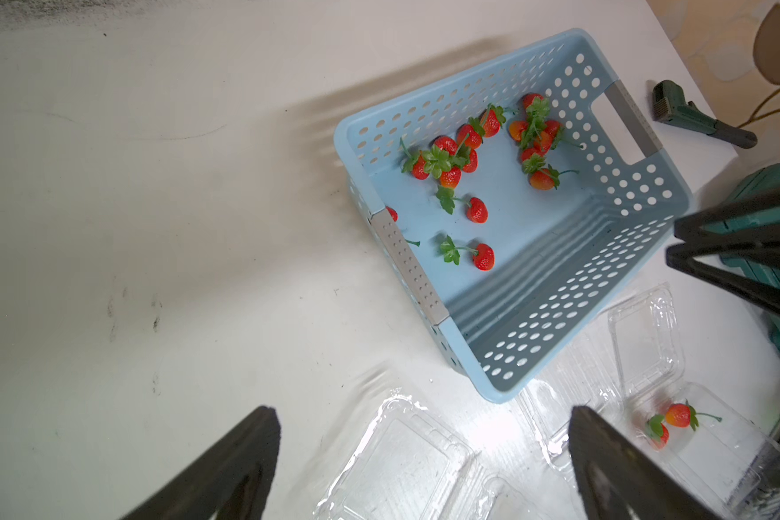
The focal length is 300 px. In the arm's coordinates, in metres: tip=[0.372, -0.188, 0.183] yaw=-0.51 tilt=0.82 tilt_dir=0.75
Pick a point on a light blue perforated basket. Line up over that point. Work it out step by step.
Light blue perforated basket: at (571, 238)
Spot straight below the gripper: (363, 378)
Gap right in the image ≈ 0.230 m
Gap up in the image ≈ 0.136 m
Image right, in the arm's axes = (cos(yaw), sin(yaw)) = (cos(-0.51), sin(-0.51)) = (0.873, -0.488)
Image up, in the arm's axes = (-sin(yaw), cos(yaw)) = (0.488, 0.873)
Move = gap right × image right + gap up × image up = 0.230 × (0.873, -0.488) + 0.136 × (0.488, 0.873) = (0.267, 0.006) m
Goal = tip + move = (0.372, -0.188) + (0.267, 0.006) = (0.639, -0.182) m
Distance to move = √(0.267² + 0.006²) = 0.267 m
Lined up to begin with (within 0.02 m)? 0.267 ≥ 0.02, so no
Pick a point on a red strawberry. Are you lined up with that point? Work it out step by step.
Red strawberry: at (477, 212)
Spot straight below the gripper: (363, 378)
Gap right in the image ≈ 0.103 m
Gap up in the image ≈ 0.144 m
Image right, in the arm's axes = (cos(yaw), sin(yaw)) = (cos(-0.51), sin(-0.51)) = (0.873, -0.488)
Image up, in the arm's axes = (-sin(yaw), cos(yaw)) = (0.488, 0.873)
Move = gap right × image right + gap up × image up = 0.103 × (0.873, -0.488) + 0.144 × (0.488, 0.873) = (0.160, 0.075) m
Goal = tip + move = (0.372, -0.188) + (0.160, 0.075) = (0.532, -0.113) m
Distance to move = √(0.160² + 0.075²) = 0.177 m
Lined up (within 0.02 m)? 0.177 ≥ 0.02, so no
